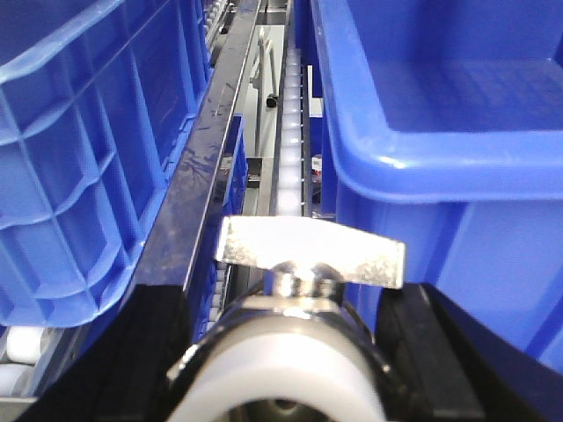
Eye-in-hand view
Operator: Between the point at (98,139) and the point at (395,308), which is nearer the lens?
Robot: point at (395,308)
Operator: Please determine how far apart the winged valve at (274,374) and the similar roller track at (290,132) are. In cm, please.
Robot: 44.4
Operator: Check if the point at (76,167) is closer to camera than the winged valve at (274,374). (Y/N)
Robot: N
